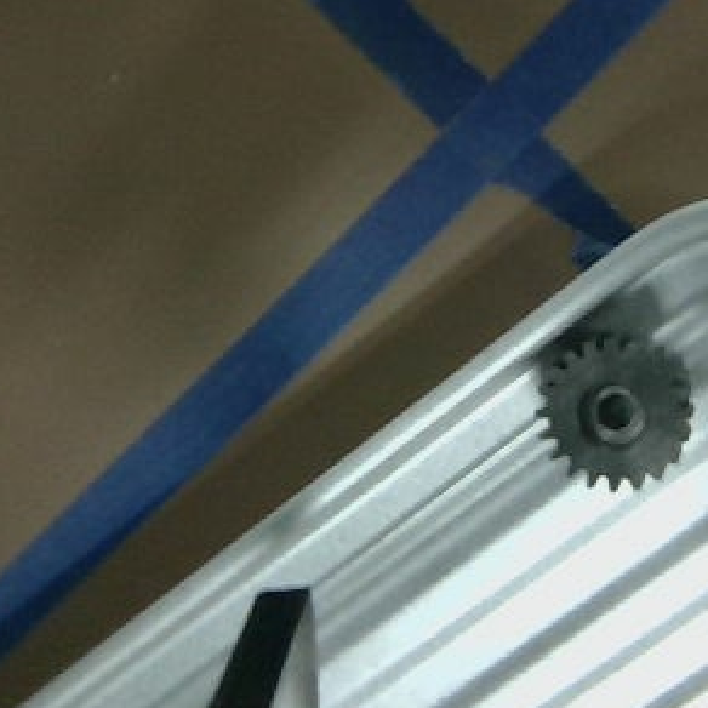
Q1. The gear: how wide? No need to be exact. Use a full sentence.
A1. The physical width of the gear comes out to 0.02m.

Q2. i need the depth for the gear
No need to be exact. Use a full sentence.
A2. Looking through the camera, the gear is about 0.16m away.

